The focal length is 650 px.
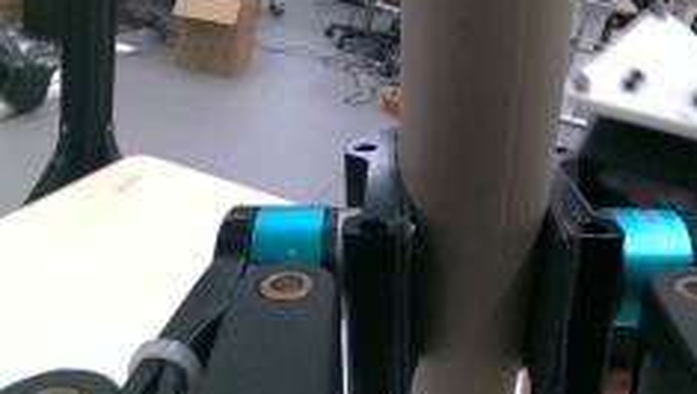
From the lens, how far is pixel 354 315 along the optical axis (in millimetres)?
82

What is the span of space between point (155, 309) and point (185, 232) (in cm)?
11.9

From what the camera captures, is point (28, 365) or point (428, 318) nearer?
point (428, 318)

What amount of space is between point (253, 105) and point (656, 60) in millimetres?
2634

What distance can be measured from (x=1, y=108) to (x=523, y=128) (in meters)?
2.426

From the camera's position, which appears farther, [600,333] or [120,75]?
[120,75]

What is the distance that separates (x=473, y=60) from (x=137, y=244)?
554 millimetres

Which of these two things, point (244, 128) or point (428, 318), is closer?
point (428, 318)

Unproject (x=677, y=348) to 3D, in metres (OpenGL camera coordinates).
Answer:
(0.033, -0.015, -0.063)

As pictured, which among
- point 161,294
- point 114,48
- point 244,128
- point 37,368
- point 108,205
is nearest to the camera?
point 37,368

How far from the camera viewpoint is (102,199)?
0.645 m

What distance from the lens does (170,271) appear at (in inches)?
22.03

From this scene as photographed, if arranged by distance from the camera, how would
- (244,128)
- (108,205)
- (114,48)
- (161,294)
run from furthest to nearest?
(244,128) > (114,48) > (108,205) > (161,294)

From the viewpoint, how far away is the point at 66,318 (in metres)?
0.489

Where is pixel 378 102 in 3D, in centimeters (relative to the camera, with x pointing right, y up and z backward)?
(14.8, 46.6, -312.3)

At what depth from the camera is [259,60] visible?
3.381 metres

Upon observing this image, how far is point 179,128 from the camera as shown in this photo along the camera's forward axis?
94.95 inches

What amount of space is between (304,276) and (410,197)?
0.019 metres

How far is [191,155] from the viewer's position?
2.232 meters

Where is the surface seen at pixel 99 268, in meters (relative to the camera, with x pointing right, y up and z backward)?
(-0.204, -0.058, -0.549)

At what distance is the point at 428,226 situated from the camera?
0.084m

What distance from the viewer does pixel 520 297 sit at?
8.7 cm
